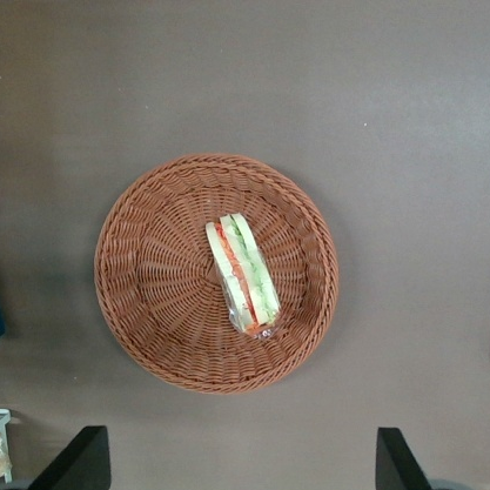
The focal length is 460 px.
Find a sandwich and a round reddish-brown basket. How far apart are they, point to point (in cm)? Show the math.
Sandwich: pixel (242, 275), depth ≈ 50.2 cm
Round reddish-brown basket: pixel (154, 300), depth ≈ 59.8 cm
Offset in the image plane ≈ 12.7 cm
Depth offset = 59.8 - 50.2 = 9.6 cm
Straight-line distance = √(offset in the image plane² + depth offset²) = √(12.7² + 9.6²) = 15.9 cm
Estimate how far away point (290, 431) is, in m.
0.65
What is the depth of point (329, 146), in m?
0.56
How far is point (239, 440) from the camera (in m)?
0.65
